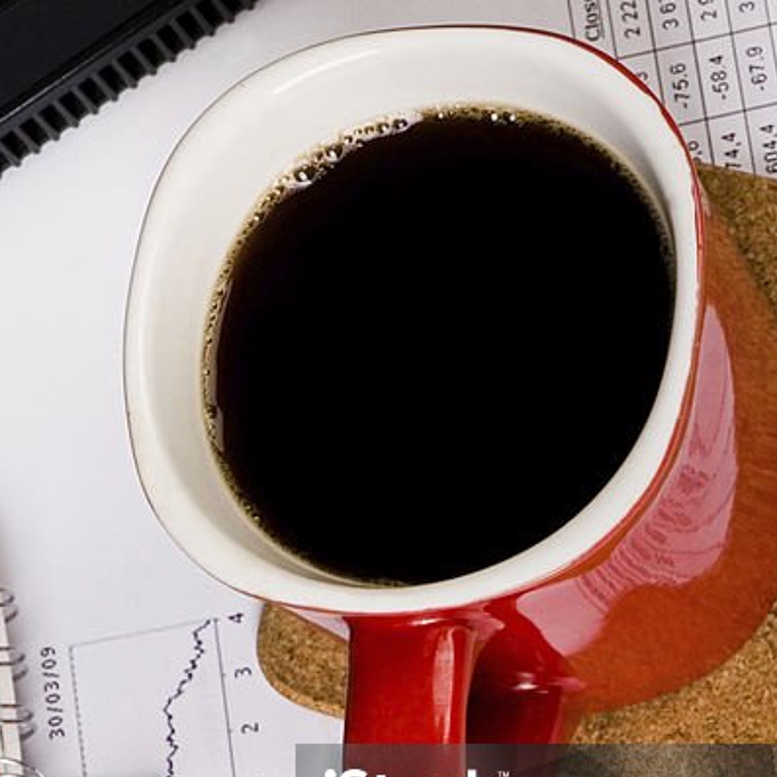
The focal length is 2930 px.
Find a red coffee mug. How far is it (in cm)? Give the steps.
Location: (582, 574)
Endpoints: (329, 45), (594, 707)
Span in pixels = √((594 − 329)² + (707 − 45)²) = 713 px
Actual span ≈ 9.8 cm
Depth = focal length × actual span / span in pixels = 2930 × 9.8 / 713 = 40.3 cm
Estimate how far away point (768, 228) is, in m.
0.477
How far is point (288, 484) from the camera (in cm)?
41.1
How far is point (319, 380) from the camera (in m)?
0.418
